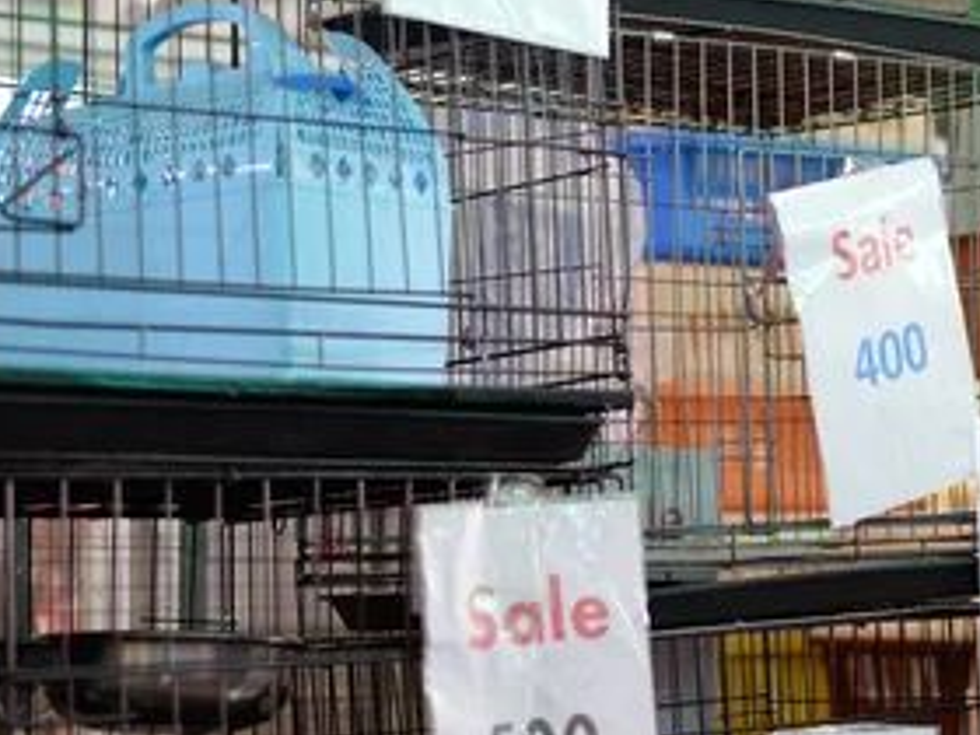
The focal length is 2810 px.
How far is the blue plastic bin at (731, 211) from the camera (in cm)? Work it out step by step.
Opposite edges: (620, 137), (916, 157)
Actual span: about 30.4 cm
Apparent span = sqrt((916 - 620)^2 + (157 - 137)^2) = 297 px
Distance from the camera = focal length * actual span / apparent span = 2810 * 30.4 / 297 = 287.6 cm
